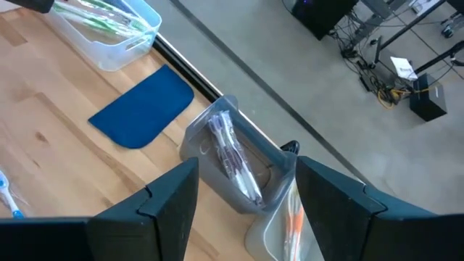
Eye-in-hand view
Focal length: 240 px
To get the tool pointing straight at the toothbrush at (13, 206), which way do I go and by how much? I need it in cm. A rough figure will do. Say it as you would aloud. left twenty-nine centimetres / down fifteen centimetres
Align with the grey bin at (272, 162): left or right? right
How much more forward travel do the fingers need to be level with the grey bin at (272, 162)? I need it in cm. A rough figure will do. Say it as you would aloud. thirty-five centimetres
